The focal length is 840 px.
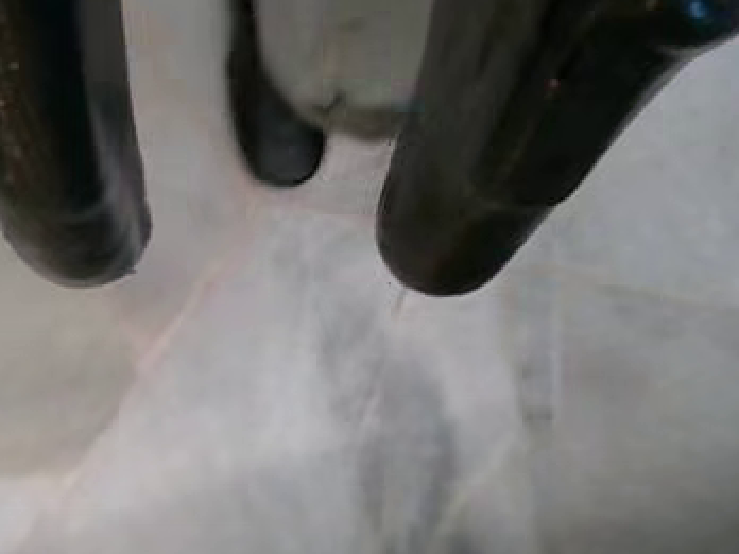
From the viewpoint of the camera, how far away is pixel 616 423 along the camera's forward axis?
71.4 centimetres

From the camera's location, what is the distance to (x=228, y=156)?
0.606 metres

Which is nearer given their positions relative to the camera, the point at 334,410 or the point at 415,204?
the point at 415,204

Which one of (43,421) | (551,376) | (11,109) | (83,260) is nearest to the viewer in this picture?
(11,109)

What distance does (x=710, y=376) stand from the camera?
2.434 feet

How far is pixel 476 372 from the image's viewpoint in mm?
669

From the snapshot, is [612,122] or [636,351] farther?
[636,351]

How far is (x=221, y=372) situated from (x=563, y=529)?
1.034 ft

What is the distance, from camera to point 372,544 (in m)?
0.654

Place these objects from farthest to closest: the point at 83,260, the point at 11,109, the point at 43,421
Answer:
the point at 43,421
the point at 83,260
the point at 11,109

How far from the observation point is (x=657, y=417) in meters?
0.727

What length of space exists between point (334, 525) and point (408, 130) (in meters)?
0.591

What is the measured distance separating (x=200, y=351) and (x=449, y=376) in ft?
0.638

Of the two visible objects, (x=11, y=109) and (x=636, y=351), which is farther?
(x=636, y=351)

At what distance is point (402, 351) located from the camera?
25.62 inches

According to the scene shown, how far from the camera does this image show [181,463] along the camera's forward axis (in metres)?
0.608

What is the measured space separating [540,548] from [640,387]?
6.13 inches

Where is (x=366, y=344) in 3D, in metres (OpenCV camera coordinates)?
(-0.004, 0.052, 0.643)

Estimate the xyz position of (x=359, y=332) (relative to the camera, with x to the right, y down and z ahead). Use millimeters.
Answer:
(-9, 43, 640)

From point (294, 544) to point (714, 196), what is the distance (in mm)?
438

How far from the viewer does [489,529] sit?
68.3cm

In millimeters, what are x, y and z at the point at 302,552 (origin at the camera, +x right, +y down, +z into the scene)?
(-52, 214, 638)
